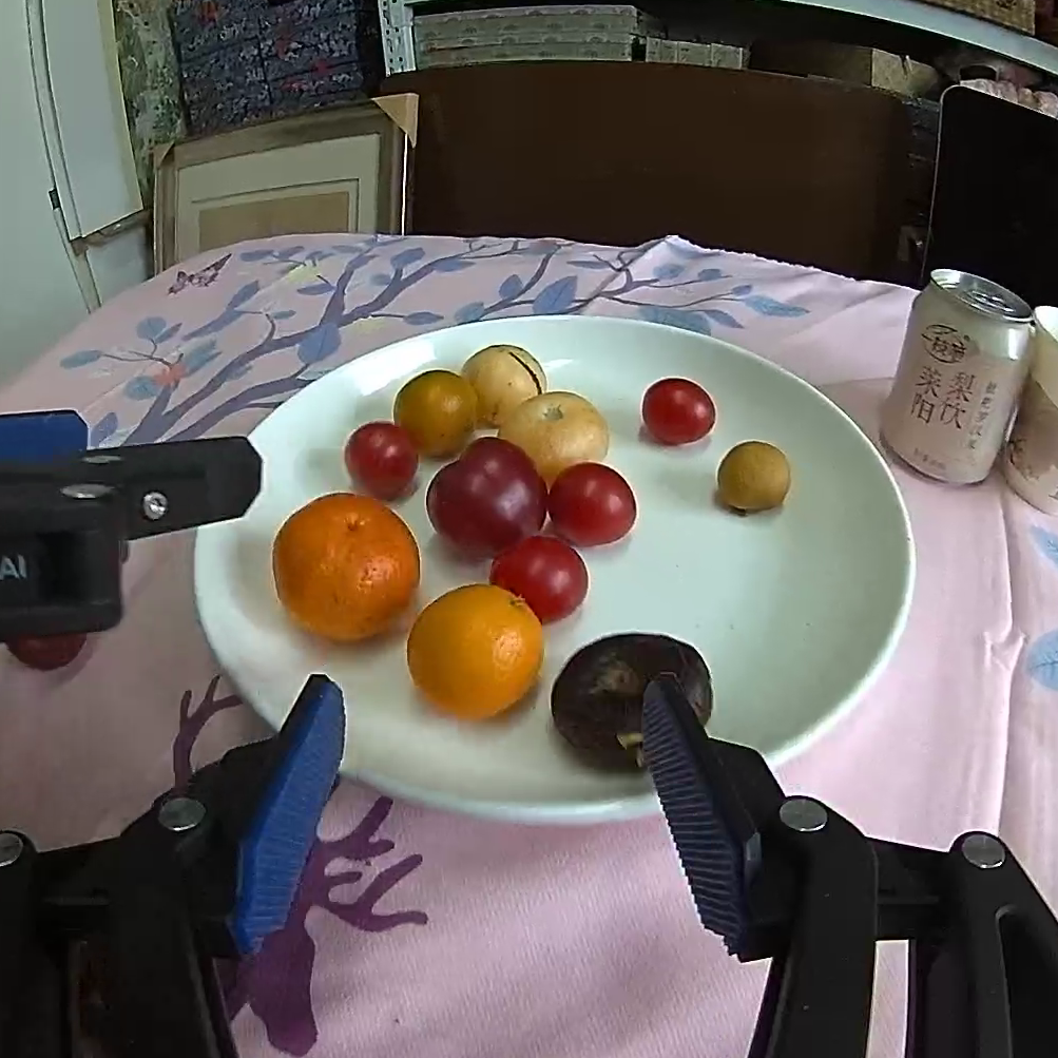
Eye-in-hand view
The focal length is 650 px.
Side to side, the width of the smaller mandarin is about 38 millimeters.
The distance from the camera to the smaller mandarin is 166 millimeters.
